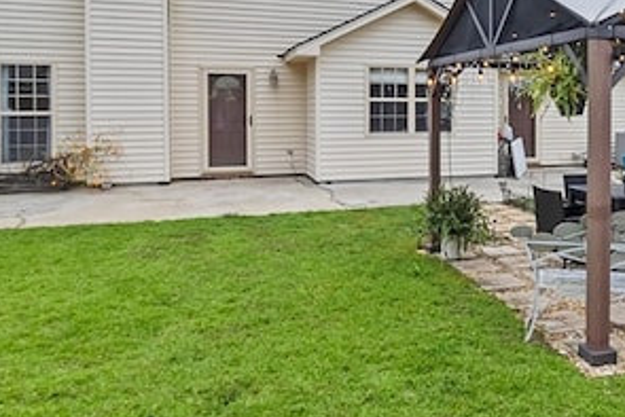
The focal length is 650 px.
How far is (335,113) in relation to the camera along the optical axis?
11706 mm

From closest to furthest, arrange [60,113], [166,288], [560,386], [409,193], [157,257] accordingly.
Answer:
[560,386]
[166,288]
[157,257]
[409,193]
[60,113]

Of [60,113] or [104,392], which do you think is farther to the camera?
[60,113]

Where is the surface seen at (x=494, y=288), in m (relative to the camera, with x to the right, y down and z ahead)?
(1.55, 0.68, 5.40)

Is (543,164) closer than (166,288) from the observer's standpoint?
No

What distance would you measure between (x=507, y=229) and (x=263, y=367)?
4593 mm

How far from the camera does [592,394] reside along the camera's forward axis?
11.1ft

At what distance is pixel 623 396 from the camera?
334 centimetres

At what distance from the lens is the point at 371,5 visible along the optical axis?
12947 mm

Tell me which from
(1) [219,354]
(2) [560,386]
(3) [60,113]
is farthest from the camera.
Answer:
(3) [60,113]

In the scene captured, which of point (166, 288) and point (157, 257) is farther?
point (157, 257)

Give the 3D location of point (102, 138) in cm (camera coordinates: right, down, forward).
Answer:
(-356, -129, 1213)

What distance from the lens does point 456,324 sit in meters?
4.53

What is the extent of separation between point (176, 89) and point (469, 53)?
7854mm

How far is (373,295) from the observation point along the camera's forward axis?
530cm

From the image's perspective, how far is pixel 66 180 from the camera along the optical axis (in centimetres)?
1212

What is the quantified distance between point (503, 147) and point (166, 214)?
265 inches

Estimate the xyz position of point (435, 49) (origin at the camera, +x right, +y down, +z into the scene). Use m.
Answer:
(1.35, -1.75, 6.86)

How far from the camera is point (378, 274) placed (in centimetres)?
591

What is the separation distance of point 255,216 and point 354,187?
3042mm

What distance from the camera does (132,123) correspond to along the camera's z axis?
39.9 feet

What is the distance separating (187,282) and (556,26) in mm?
3714

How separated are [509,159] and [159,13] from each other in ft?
23.4
